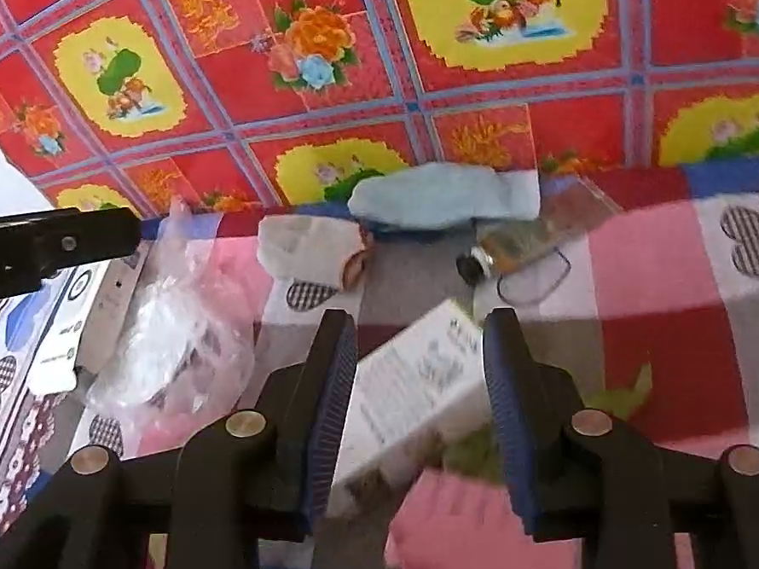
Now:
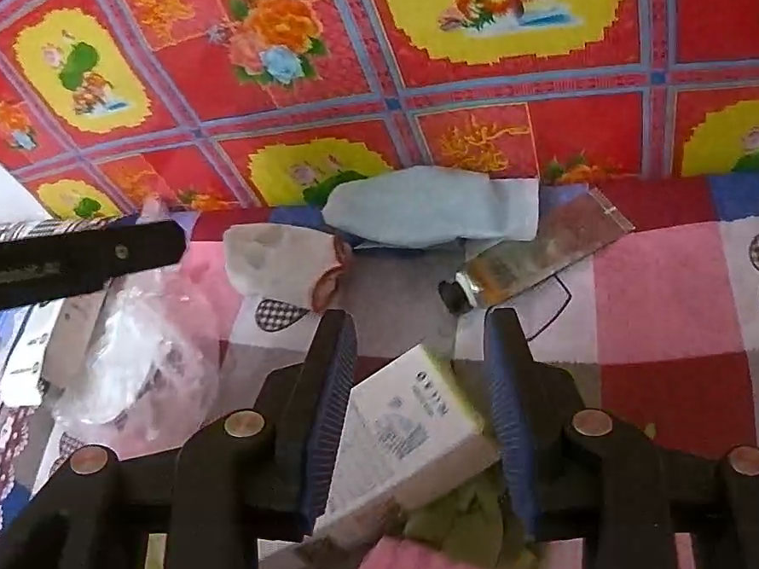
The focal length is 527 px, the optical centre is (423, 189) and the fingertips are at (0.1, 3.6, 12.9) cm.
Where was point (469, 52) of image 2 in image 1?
[480, 60]
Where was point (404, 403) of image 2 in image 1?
[441, 345]
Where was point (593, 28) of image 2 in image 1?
[583, 39]
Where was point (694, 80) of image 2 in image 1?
[668, 81]
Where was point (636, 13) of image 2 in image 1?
[618, 25]
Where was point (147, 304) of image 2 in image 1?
[182, 292]
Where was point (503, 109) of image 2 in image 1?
[507, 110]
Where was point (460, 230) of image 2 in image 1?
[472, 212]
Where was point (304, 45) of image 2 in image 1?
[337, 54]
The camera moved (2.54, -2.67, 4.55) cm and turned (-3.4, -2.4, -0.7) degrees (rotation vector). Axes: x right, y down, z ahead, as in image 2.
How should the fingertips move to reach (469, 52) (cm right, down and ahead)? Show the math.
Match in image 1: (480, 60)
Lens distortion: small
Without the rotation = (480, 60) rotated by (3.4, 2.4, 0.7) degrees = (505, 26)
Disparity in x = 505 - 469 = 36 px
Pixels from centre = 505 - 423 = 82 px
Depth = (focal length * move right - pixels from centre * move ahead) / disparity = (527 * 2.54 - 82 * 4.55) / 36 = (1338.58 - 373.1) / 36 = 965.48 / 36 = 26.8 cm
Right of the camera ~ 2.4 cm
Down from the camera ~ -7.2 cm
From the fingertips = (right, down, depth) - fingertips = (2.4, -7.2, 26.8) - (0.1, 3.6, 12.9) = (2.3, -10.8, 13.9) cm
Would closing now pinch that exact spot? no
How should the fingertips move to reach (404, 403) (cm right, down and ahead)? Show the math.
Match in image 1: (441, 345)
Lens distortion: too large to triangulate
Depth by eye ~ 20.4 cm
Right of the camera ~ -0.8 cm
Down from the camera ~ 8.8 cm
From the fingertips = (right, down, depth) - fingertips = (-0.8, 8.8, 20.4) - (0.1, 3.6, 12.9) = (-0.9, 5.2, 7.5) cm
Would closing now pinch that exact spot? no
